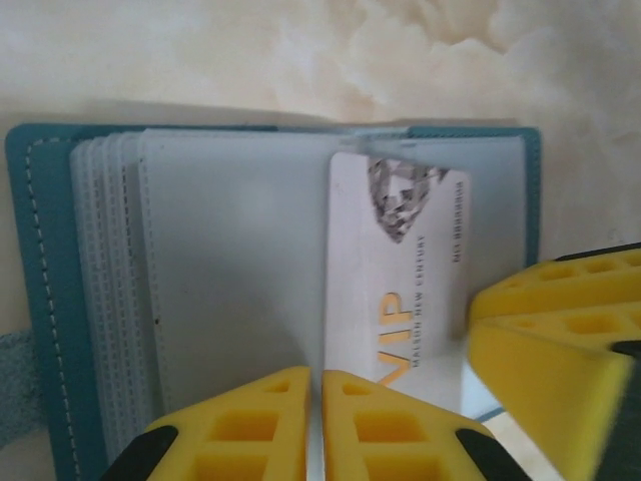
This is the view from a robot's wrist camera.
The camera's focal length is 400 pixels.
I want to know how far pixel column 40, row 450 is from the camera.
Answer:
8.3 cm
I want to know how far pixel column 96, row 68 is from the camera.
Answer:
8.6 cm
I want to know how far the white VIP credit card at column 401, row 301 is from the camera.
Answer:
11.1 cm
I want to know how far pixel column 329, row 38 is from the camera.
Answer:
11.1 cm
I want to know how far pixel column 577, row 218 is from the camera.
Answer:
16.7 cm
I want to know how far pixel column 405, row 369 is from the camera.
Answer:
11.3 cm
